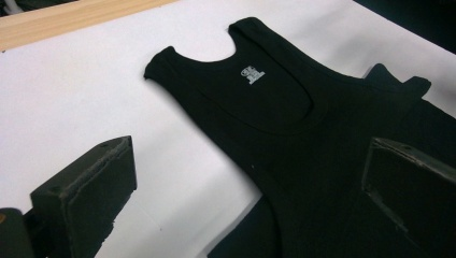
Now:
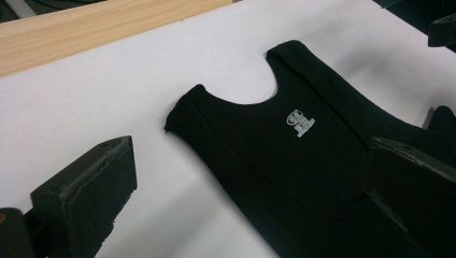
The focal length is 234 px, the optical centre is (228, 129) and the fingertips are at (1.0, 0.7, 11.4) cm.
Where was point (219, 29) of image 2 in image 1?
[190, 11]
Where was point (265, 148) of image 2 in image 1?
[222, 90]
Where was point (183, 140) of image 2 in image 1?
[159, 85]
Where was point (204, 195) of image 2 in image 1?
[178, 125]
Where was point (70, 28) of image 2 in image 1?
[71, 16]
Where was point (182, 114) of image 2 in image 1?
[157, 67]
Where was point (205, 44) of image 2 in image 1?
[178, 21]
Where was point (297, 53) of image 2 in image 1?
[254, 26]
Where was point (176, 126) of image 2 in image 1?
[154, 74]
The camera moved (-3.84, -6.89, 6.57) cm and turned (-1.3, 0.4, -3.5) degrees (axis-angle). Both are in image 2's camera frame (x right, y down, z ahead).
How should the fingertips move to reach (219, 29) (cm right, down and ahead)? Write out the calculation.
Same point in image 1: (190, 11)
Lens distortion: small
Corrected for the turn = (190, 11) rotated by (1.3, -0.4, 3.5) degrees = (195, 2)
Shift in y = 2 − 29 = -27 px
Pixels from centre = 2 − 129 = -127 px
Depth = (focal length × move down − pixels from centre × move ahead) ÷ shift = (234 × (-6.89) − (-127) × 6.57) ÷ (-27) = (-1612.26 − (-834.39)) ÷ (-27) = -777.87 ÷ (-27) = 28.8 cm
Right of the camera = (x − centre x) × depth ÷ focal length = (219 − 228) × 28.8 ÷ 234 = -1.1 cm
Down from the camera = (y − centre y) × depth ÷ focal length = (29 − 129) × 28.8 ÷ 234 = -12.3 cm
From the fingertips = (right, down, depth) − fingertips = (-1.1, -12.3, 28.8) − (1.0, 0.7, 11.4) = (-2.1, -13.0, 17.4) cm
Between the fingers? no
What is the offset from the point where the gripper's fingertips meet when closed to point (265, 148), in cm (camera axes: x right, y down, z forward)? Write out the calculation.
Same point in image 1: (222, 90)
Lens distortion: small
Corrected for the turn = (222, 90) rotated by (1.3, -0.4, 3.5) degrees = (223, 84)
Shift in y = 84 − 148 = -64 px
Pixels from centre = 84 − 129 = -45 px
Depth = (focal length × move down − pixels from centre × move ahead) ÷ shift = (234 × (-6.89) − (-45) × 6.57) ÷ (-64) = (-1612.26 − (-295.65)) ÷ (-64) = -1316.61 ÷ (-64) = 20.6 cm
Right of the camera = (x − centre x) × depth ÷ focal length = (265 − 228) × 20.6 ÷ 234 = 3.3 cm
Down from the camera = (y − centre y) × depth ÷ focal length = (148 − 129) × 20.6 ÷ 234 = 1.7 cm
From the fingertips = (right, down, depth) − fingertips = (3.3, 1.7, 20.6) − (1.0, 0.7, 11.4) = (2.3, 1.0, 9.2) cm
Between the fingers? no
